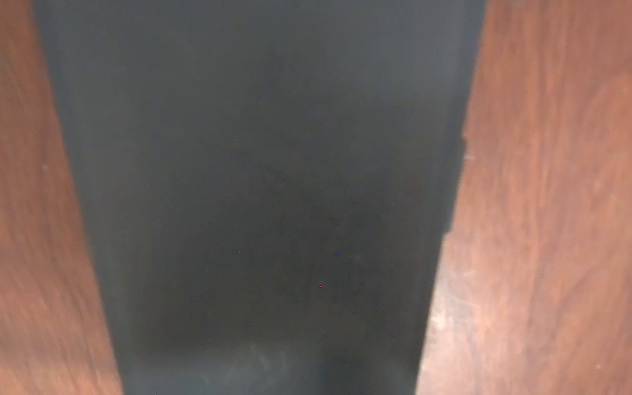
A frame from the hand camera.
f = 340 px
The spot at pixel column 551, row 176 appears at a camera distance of 3.8 inches.
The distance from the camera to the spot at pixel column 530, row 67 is 3.4 inches.
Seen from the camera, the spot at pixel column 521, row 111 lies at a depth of 3.5 inches.
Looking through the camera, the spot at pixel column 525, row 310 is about 4.2 inches away.
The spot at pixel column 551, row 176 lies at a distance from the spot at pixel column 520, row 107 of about 0.8 inches.
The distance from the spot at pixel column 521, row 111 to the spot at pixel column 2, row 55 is 4.7 inches.
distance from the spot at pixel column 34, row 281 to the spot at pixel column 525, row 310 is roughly 5.7 inches
